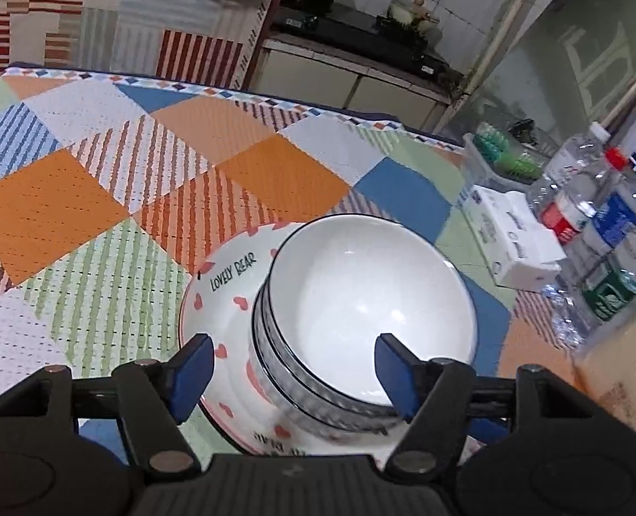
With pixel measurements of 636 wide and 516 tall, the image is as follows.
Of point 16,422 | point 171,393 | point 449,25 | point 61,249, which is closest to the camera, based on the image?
point 16,422

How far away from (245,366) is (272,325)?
0.081 metres

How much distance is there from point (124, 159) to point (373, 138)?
1.220 feet

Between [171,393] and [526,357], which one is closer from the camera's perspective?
[171,393]

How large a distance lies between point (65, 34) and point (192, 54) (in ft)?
1.374

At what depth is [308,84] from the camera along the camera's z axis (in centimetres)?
130.9

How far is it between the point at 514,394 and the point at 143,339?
0.260 metres

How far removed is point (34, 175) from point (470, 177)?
59.9 centimetres

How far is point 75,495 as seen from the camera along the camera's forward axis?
0.149ft

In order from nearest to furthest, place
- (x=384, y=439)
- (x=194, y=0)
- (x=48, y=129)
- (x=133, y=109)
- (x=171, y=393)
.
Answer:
1. (x=171, y=393)
2. (x=384, y=439)
3. (x=48, y=129)
4. (x=133, y=109)
5. (x=194, y=0)

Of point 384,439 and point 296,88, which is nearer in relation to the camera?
point 384,439

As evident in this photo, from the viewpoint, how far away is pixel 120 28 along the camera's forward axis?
3.266ft

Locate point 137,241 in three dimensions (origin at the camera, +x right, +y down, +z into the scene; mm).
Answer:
(-154, -13, 331)

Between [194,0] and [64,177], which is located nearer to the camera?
[64,177]

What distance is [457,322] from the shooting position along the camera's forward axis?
0.703 feet

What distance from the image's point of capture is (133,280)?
307 mm

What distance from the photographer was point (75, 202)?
330mm

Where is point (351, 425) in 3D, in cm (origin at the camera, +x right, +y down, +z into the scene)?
(1.8, 8.7, 20.2)

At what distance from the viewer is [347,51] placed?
1.298 m

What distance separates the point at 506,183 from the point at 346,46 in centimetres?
95.0

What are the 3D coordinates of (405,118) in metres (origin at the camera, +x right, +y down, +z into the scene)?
(0.341, -0.529, 1.494)

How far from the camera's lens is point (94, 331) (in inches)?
10.46

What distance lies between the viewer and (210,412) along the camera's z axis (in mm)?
213
